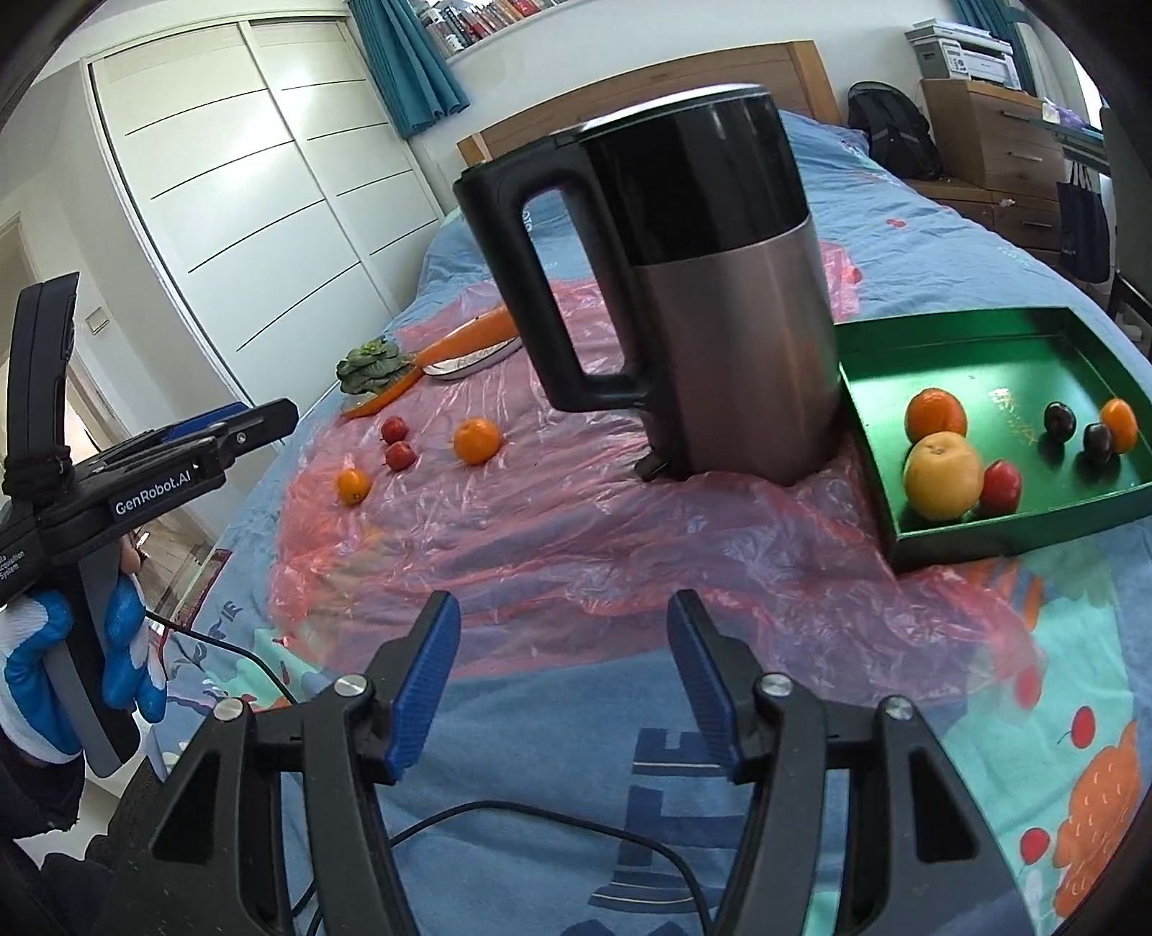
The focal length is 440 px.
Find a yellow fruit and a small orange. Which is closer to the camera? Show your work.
Yellow fruit: pixel (942, 469), depth ≈ 16.6 cm
Small orange: pixel (477, 440), depth ≈ 41.0 cm
Depths: 16.6 < 41.0
Closer to the camera: yellow fruit
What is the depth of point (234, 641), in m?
0.38
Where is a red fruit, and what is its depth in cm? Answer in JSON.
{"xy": [397, 456], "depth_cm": 46.4}
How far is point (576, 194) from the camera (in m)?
0.18
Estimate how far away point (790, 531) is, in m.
0.22
